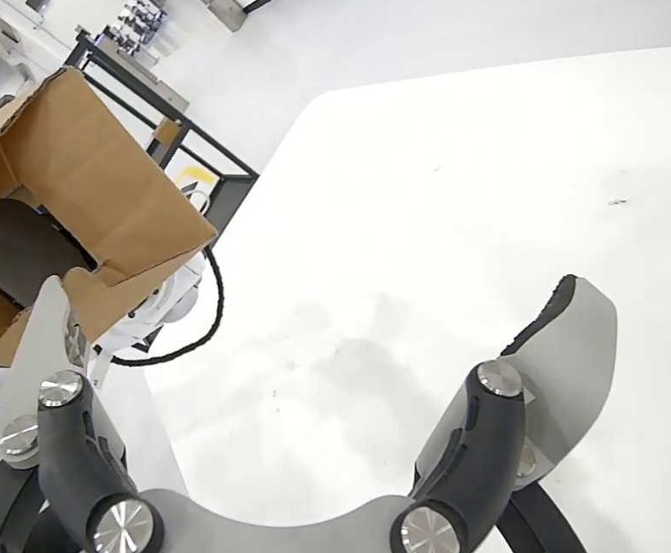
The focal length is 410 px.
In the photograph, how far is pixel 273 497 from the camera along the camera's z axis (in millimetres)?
404

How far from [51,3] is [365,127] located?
17.757ft

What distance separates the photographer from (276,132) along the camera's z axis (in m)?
2.404

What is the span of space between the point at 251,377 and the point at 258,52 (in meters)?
3.627

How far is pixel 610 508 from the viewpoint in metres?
0.242

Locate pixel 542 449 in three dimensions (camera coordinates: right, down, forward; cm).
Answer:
(3.9, 3.4, 8.4)

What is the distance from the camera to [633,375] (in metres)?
0.264

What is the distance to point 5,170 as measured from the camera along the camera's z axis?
0.131m

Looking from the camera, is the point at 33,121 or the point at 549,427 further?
the point at 33,121

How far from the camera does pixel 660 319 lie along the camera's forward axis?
266 millimetres

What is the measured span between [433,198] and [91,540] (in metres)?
0.424

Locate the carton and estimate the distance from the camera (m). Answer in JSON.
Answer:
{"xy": [106, 190], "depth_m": 0.142}

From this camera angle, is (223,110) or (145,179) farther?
(223,110)

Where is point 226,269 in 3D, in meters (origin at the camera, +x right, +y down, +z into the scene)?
(-0.200, -0.008, 0.688)

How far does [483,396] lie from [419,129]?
1.570ft

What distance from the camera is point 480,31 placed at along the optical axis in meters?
1.594

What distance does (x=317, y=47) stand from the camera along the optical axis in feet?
8.604
